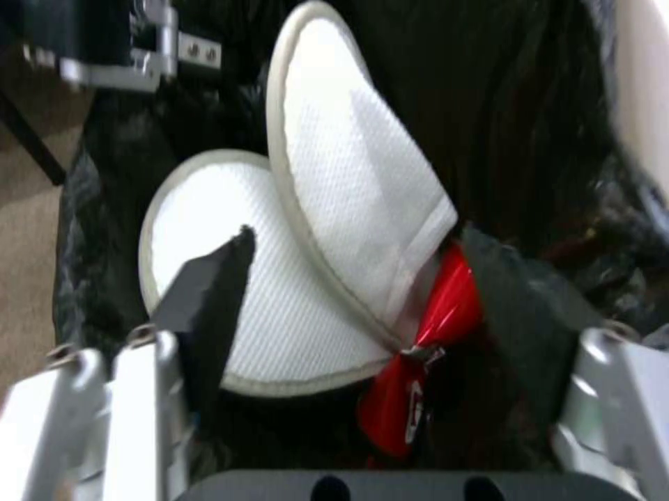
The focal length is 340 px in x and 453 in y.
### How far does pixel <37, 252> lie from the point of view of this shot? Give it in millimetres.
530 millimetres

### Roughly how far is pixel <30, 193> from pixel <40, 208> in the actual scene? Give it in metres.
0.039 metres

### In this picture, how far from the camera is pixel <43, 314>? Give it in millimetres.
485 millimetres

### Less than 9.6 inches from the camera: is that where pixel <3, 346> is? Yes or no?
no

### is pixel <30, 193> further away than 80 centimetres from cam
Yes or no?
no

